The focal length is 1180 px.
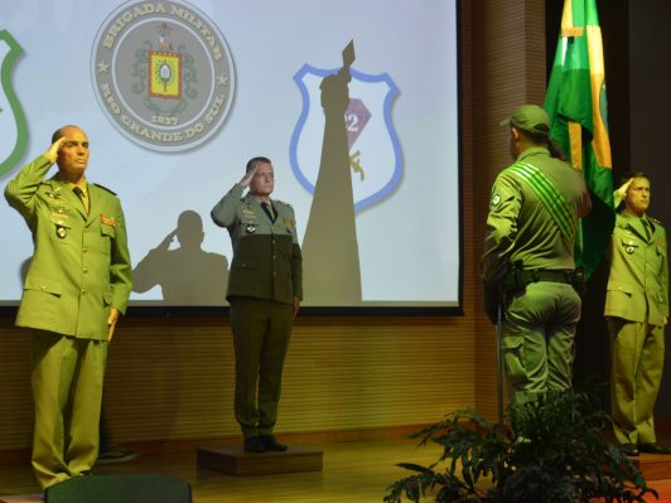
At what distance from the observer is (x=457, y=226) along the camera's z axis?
765cm

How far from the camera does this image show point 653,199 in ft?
26.6

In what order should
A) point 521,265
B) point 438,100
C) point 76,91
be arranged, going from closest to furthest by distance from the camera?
point 521,265 < point 76,91 < point 438,100

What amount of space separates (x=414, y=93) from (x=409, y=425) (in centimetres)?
213

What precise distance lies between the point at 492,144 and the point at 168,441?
2.87 meters

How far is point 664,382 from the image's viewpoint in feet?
26.7

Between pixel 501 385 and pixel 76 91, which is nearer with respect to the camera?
pixel 501 385

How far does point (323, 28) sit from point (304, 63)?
0.27m

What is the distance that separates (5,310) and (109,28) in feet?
5.45

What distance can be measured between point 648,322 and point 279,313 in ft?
6.16

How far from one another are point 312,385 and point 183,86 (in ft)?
6.43

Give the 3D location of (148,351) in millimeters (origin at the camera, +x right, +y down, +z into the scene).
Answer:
(-1054, 561, 6647)

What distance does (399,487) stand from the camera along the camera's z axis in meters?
3.01

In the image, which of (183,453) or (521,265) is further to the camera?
(183,453)

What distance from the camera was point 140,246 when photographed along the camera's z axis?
6515mm

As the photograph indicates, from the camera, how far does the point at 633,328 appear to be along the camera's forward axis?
5.93 meters

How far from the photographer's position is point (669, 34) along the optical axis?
27.1 feet

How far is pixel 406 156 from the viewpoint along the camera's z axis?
7.49 meters

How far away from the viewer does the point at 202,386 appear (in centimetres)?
682

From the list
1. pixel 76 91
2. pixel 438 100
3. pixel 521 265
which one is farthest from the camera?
pixel 438 100

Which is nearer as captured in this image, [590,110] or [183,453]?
[590,110]

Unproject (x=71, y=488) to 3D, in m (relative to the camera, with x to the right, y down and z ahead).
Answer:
(-0.51, 0.46, 2.27)

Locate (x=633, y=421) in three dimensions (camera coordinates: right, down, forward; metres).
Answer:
(1.50, 0.86, 5.93)
